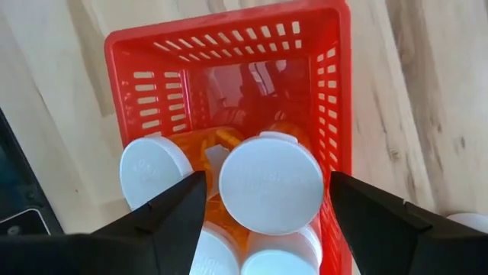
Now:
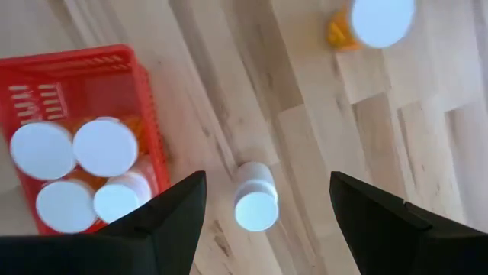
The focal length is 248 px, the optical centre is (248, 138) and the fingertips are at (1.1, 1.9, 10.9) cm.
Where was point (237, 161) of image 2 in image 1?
[441, 208]
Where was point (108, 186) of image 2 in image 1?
[268, 251]
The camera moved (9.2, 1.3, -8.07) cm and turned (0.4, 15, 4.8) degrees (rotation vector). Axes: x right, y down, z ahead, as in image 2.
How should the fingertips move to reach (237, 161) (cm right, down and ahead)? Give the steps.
Same point in image 1: (441, 208)
Lens distortion: small
Corrected for the turn = (441, 208) rotated by (-0.4, -15, -4.8) degrees = (357, 188)
Shift in x = 357 - 237 = 120 px
Pixels from centre = 357 - 248 = 109 px
Depth = (focal length · move right - pixels from centre · move ahead) / shift = (248 · 9.2 - 109 · (-8.07)) / 120 = (2281.6 - (-879.63)) / 120 = 3161.23 / 120 = 26.3 cm
Right of the camera = (x - centre x) · depth / focal length = (237 - 248) · 26.3 / 248 = -1.2 cm
Down from the camera = (y - centre y) · depth / focal length = (161 - 138) · 26.3 / 248 = 2.4 cm
Offset = (right, down, depth) - fingertips = (-1.2, 2.4, 26.3) - (1.1, 1.9, 10.9) = (-2.3, 0.5, 15.4) cm
Between the fingers? no
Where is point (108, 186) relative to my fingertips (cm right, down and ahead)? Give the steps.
Same point in image 1: (268, 251)
Lens distortion: small
Corrected for the turn = (268, 251) rotated by (-0.4, -15, -4.8) degrees = (212, 255)
Shift in x = 212 - 108 = 104 px
Pixels from centre = 212 - 248 = -36 px
Depth = (focal length · move right - pixels from centre · move ahead) / shift = (248 · 9.2 - (-36) · (-8.07)) / 104 = (2281.6 - 290.52) / 104 = 1991.08 / 104 = 19.1 cm
Right of the camera = (x - centre x) · depth / focal length = (108 - 248) · 19.1 / 248 = -10.8 cm
Down from the camera = (y - centre y) · depth / focal length = (186 - 138) · 19.1 / 248 = 3.7 cm
Offset = (right, down, depth) - fingertips = (-10.8, 3.7, 19.1) - (1.1, 1.9, 10.9) = (-11.9, 1.8, 8.2) cm
Between the fingers? no
